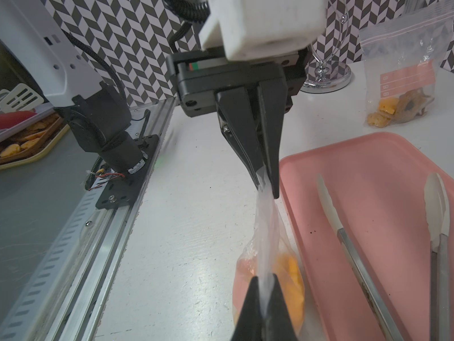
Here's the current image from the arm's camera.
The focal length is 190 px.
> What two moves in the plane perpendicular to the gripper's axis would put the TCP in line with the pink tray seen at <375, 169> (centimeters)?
Move 19.5 cm to the right and 3.8 cm down.
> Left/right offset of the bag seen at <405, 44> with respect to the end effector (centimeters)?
I'd say 25.9 cm to the right.
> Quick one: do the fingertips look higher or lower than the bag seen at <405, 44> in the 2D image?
The fingertips are lower in the 2D image.
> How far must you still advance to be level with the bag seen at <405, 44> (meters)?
Something like 0.322 m.
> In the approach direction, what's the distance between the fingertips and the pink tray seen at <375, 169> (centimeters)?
21.5 cm more.
